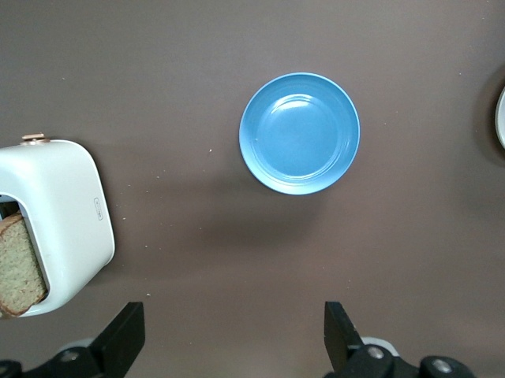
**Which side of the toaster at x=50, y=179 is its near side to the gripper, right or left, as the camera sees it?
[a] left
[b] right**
b

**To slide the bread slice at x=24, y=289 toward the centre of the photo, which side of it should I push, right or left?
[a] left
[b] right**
a

